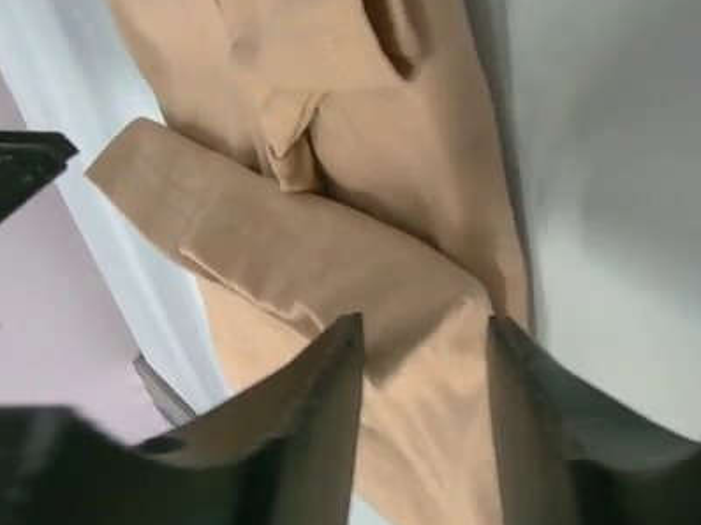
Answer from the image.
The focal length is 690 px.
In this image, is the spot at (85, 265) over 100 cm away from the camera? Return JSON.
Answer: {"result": false}
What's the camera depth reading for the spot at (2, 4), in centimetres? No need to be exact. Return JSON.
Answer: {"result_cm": 52}
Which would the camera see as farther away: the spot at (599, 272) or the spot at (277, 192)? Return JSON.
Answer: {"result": "spot at (277, 192)"}
